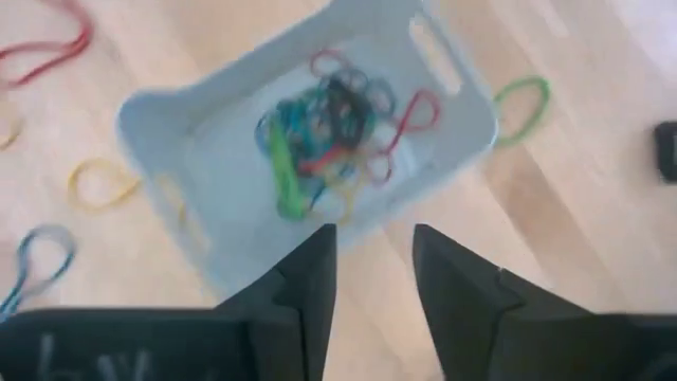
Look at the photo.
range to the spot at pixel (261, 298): 0.062 metres
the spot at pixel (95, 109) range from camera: 0.263 metres
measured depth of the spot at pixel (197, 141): 0.262 metres
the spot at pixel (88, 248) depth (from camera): 0.256 metres
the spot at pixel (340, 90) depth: 0.269 metres
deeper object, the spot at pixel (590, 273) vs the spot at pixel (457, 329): the spot at pixel (590, 273)
